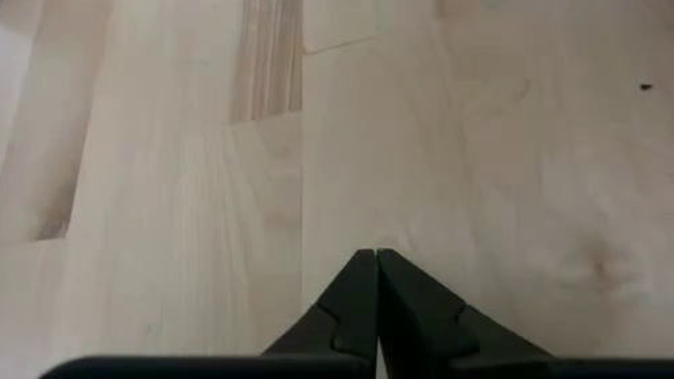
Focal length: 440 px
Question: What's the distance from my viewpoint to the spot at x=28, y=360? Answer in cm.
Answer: 14.2 cm.

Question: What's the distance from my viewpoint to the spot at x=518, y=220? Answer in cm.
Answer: 10.4 cm.

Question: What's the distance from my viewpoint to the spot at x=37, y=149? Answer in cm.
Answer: 17.6 cm.

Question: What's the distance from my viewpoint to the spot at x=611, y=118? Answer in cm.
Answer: 10.5 cm.

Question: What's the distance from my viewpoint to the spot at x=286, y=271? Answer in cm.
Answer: 12.0 cm.

